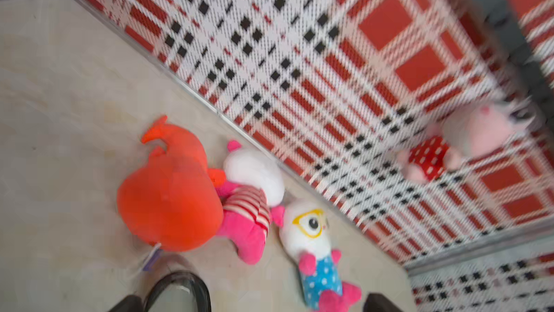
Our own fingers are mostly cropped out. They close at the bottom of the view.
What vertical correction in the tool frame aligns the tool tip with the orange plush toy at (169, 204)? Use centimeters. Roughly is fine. Move 5 cm down.
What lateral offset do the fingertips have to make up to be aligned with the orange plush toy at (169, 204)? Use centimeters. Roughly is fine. It's 9 cm to the left.
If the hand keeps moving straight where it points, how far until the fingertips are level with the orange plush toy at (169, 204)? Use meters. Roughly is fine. 0.15 m forward.
